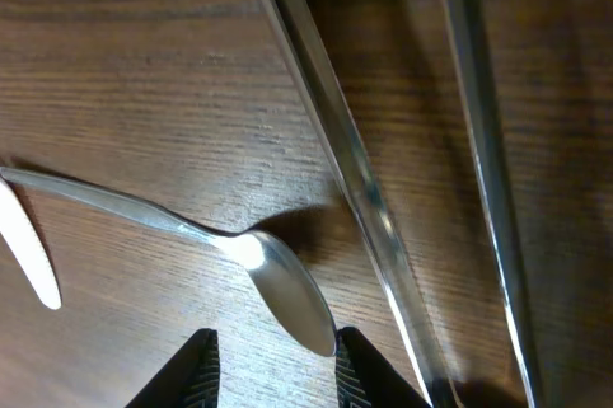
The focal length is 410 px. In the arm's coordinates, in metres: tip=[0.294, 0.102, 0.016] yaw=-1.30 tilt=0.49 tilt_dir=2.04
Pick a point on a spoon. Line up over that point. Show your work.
Spoon: pixel (252, 248)
Spot straight below the gripper: (318, 286)
Gap right in the picture ~ -0.021 m
Gap up in the picture ~ 0.006 m
Picture right, in the arm's axes = (cos(yaw), sin(yaw)) = (cos(-1.30), sin(-1.30)) = (0.267, -0.964)
Picture up, in the arm's axes = (-sin(yaw), cos(yaw)) = (0.964, 0.267)
Move = gap right * picture right + gap up * picture up = -0.021 * (0.267, -0.964) + 0.006 * (0.964, 0.267) = (0.000, 0.022) m
New position = tip + move = (0.294, 0.102) + (0.000, 0.022) = (0.294, 0.124) m
Length of the move = sqrt(0.000**2 + 0.022**2) = 0.022 m
Lined up before the move (within 0.02 m)? 0.022 >= 0.02, so no
